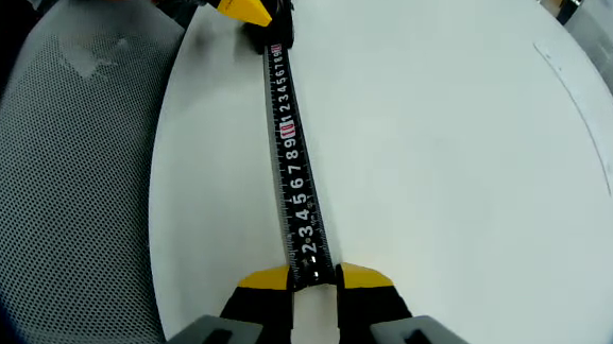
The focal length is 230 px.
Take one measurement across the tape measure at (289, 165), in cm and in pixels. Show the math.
True size ≈ 2.2 cm
Edge pixels: (274, 169), (308, 162)
Size in the image = √((308 - 274)² + (169 - 162)²) = 35 px
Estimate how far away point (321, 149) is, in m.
0.160
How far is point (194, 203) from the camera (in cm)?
15.0
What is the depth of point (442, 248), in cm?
12.5
